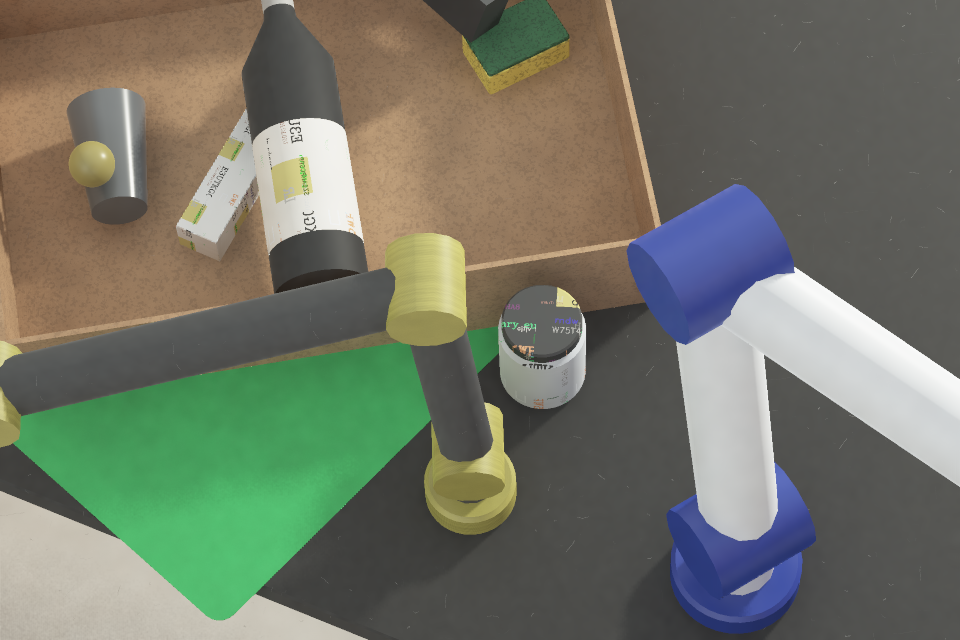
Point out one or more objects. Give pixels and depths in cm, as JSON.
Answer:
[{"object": "sponge", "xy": [518, 45], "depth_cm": 295.2}, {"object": "bottle", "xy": [301, 154], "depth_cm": 281.2}]

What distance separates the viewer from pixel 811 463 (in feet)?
9.179

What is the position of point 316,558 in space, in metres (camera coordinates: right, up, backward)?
(-0.147, -0.214, -2.768)

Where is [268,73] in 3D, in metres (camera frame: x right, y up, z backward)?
(-0.196, 0.228, -2.851)

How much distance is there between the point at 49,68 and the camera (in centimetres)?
300.1

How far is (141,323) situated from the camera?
2743 mm

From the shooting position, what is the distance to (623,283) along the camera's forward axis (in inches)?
111.50

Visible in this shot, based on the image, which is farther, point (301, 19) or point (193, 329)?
point (301, 19)

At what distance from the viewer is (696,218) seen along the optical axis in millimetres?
2331

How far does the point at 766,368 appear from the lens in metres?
2.841

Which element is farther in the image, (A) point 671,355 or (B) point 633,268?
(A) point 671,355

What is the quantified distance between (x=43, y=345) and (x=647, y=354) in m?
0.554

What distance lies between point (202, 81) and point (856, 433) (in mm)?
721

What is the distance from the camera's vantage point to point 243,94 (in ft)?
9.784

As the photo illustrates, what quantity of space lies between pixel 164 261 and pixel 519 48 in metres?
0.396

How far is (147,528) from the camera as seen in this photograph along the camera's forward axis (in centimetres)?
278.5

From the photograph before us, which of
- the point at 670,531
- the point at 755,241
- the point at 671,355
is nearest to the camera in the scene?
the point at 755,241

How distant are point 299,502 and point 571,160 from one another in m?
0.431
